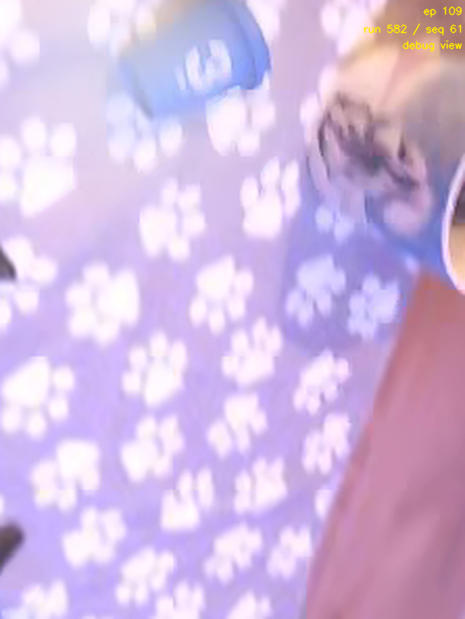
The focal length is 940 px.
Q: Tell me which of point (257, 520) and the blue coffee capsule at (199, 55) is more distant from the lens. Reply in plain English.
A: Point (257, 520) is further.
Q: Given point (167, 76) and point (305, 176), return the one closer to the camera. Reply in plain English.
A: That would be point (167, 76).
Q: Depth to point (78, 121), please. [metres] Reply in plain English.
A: The depth is 0.318 m.
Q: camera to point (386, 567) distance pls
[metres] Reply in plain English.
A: Maybe 0.581 m.
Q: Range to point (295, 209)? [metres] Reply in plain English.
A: Its depth is about 0.398 m.
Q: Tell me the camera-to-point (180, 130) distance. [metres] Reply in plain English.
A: Roughly 0.345 m from the viewpoint.
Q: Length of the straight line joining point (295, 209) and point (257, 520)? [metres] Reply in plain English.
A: Close to 0.167 m.
